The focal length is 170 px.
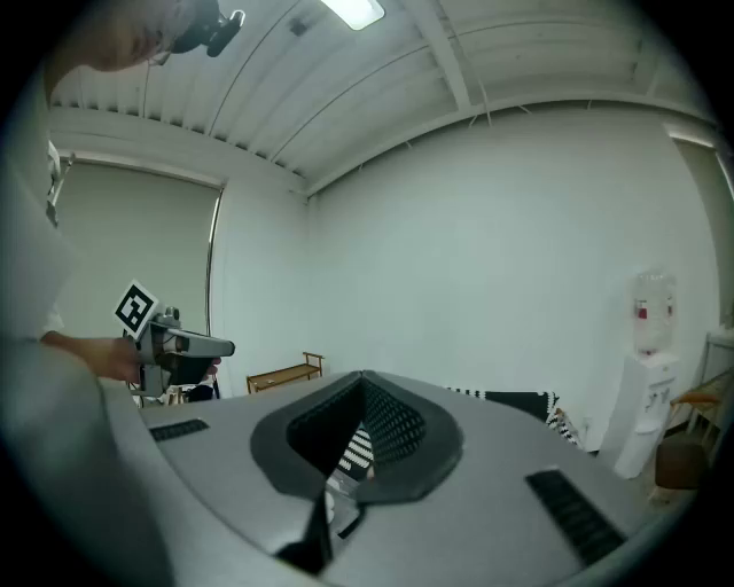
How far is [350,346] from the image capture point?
166.2 centimetres

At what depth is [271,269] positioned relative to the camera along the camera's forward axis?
66.57 inches

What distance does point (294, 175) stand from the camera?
1.96 metres

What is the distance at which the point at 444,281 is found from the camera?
1149 mm

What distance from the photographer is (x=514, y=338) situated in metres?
0.84

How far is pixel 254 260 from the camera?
1552mm

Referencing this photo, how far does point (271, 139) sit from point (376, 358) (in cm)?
246.4

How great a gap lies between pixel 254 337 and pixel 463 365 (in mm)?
1794

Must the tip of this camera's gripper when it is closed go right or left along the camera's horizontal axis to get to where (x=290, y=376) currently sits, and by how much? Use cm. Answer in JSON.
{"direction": "left", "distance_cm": 69.6}

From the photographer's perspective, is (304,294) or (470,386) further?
(304,294)

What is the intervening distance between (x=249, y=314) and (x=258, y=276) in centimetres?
38.7

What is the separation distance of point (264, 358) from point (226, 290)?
743 millimetres

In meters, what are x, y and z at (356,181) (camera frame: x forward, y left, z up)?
(1.729, 0.110, 1.169)

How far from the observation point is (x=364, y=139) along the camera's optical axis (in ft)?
4.64

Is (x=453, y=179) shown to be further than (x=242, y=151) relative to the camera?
No

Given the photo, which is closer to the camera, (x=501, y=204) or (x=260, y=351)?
(x=501, y=204)

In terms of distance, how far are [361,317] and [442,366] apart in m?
0.81

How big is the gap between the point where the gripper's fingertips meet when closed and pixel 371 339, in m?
1.47

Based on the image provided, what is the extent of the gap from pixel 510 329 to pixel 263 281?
2.10 metres

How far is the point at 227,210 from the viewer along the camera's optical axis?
1.35m

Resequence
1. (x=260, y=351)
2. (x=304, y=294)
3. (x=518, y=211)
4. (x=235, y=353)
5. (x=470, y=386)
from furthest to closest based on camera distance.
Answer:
1. (x=304, y=294)
2. (x=260, y=351)
3. (x=235, y=353)
4. (x=470, y=386)
5. (x=518, y=211)

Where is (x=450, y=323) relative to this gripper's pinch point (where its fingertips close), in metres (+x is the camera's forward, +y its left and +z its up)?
(1.001, -0.586, -0.198)

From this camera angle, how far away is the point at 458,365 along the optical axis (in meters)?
1.04

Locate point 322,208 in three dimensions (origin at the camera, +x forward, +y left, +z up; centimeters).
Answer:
(207.0, 55.5, 102.2)

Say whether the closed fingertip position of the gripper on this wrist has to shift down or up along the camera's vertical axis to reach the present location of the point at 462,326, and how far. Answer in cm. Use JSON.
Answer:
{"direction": "down", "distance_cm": 20.5}

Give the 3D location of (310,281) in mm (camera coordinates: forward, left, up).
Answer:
(2094, 697, 76)

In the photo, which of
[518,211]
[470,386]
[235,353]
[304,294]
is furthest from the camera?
[304,294]
